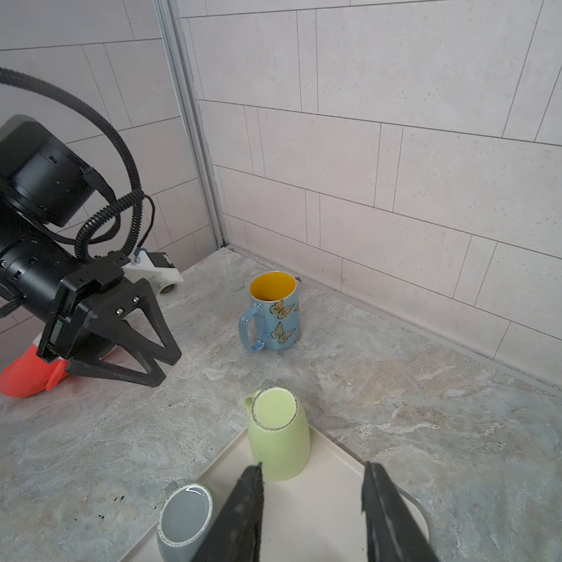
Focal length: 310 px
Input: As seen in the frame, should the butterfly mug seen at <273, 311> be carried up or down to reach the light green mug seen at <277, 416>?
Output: Down.
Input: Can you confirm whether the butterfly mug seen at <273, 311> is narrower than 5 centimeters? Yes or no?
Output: No.
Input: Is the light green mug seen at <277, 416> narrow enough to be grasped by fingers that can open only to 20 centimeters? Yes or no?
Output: Yes.
